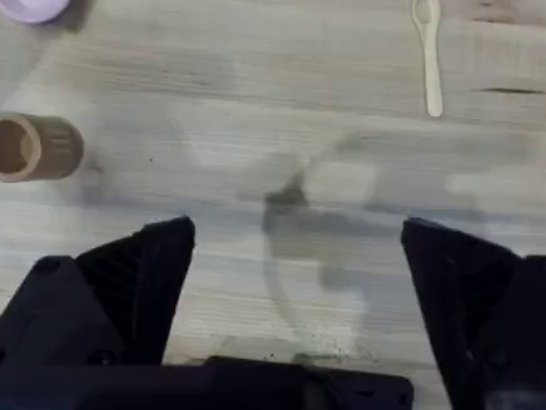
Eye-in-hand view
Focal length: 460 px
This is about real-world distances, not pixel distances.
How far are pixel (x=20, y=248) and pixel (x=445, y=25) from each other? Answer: 45.0 centimetres.
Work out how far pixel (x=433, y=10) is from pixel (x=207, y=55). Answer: 20.8 centimetres.
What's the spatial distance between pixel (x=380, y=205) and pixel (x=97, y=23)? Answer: 31.0 centimetres.
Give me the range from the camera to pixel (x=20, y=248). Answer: 45.6 centimetres.
